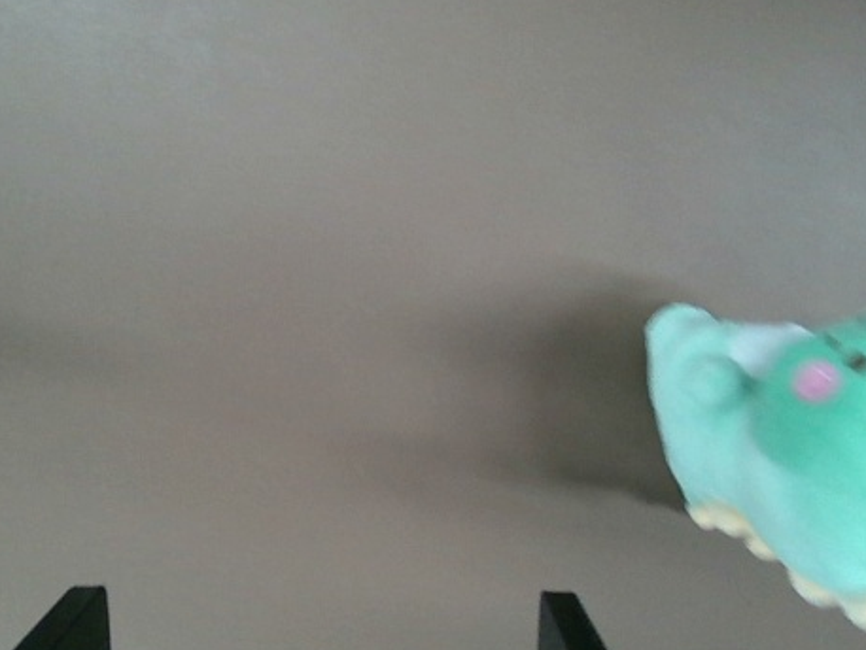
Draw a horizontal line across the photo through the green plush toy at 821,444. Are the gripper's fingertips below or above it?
Below.

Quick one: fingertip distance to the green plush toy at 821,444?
22.3 centimeters.

